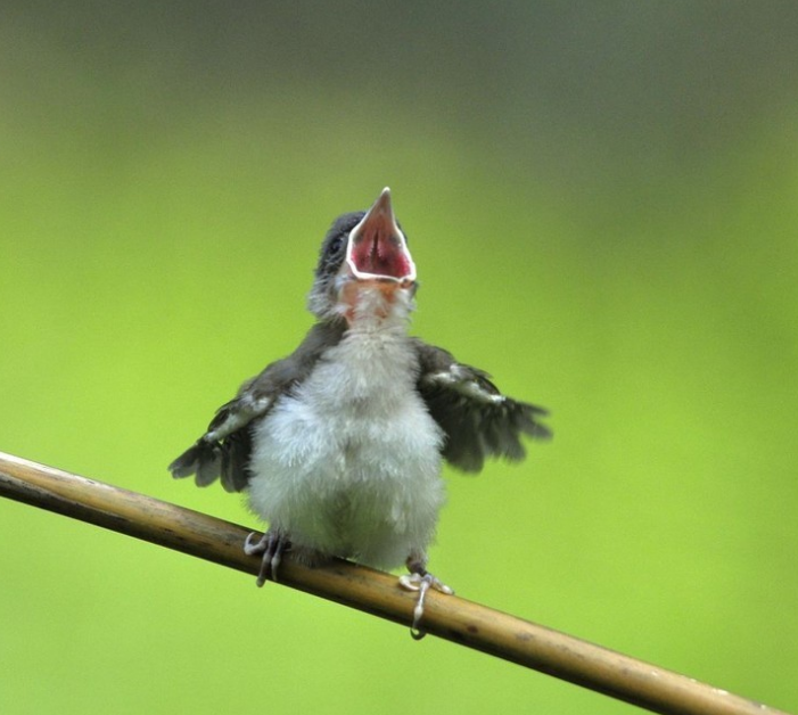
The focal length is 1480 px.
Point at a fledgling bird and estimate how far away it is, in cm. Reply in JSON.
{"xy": [358, 420], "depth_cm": 31.0}
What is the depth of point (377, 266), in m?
0.314
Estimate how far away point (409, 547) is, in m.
0.324
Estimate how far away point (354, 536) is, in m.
0.316
